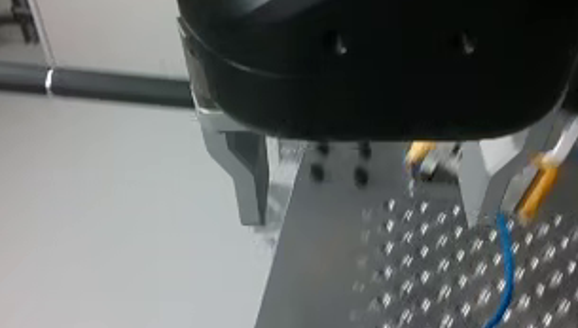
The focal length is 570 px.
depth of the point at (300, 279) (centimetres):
30.8
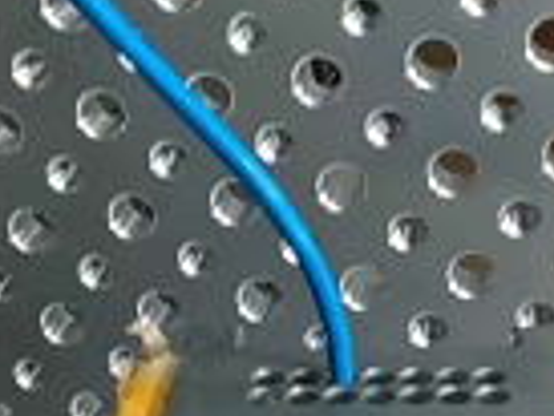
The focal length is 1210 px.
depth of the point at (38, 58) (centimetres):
22.0
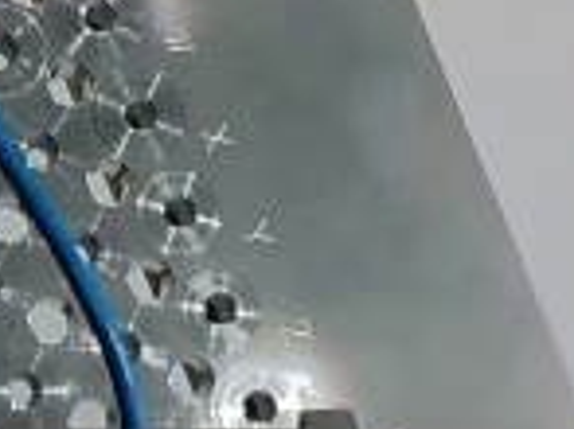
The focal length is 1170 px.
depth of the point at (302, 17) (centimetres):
23.7
